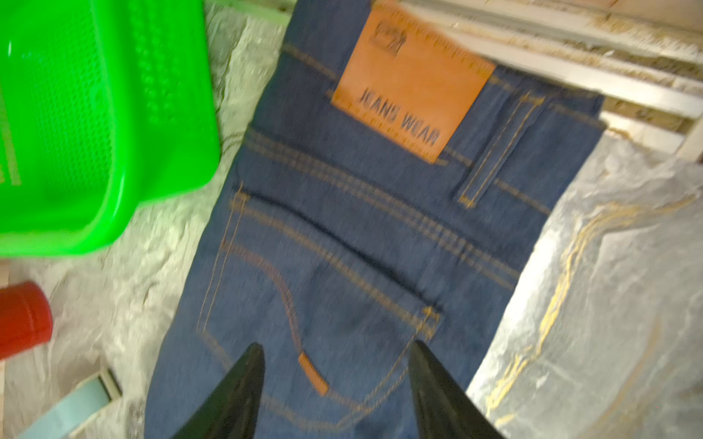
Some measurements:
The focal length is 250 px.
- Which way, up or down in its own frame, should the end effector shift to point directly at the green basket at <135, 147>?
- In the gripper's own frame, the vertical direction toward the green basket at <135, 147> is up.
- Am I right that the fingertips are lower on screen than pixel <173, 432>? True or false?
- False.
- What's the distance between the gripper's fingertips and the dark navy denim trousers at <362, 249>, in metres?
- Around 0.081 m to the dark navy denim trousers at <362, 249>.
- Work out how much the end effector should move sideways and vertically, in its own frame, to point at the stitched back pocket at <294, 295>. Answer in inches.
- Aligning the claw with the stitched back pocket at <294, 295> in the gripper's own frame takes 1.4 in to the left and 1.8 in down.
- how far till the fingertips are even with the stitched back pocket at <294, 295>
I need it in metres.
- Approximately 0.081 m.
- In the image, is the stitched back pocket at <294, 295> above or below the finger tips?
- The stitched back pocket at <294, 295> appears above the finger tips in the image.
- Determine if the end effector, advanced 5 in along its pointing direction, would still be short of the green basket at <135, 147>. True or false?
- false
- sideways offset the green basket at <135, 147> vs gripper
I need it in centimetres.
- From here, 10.2 cm to the left.
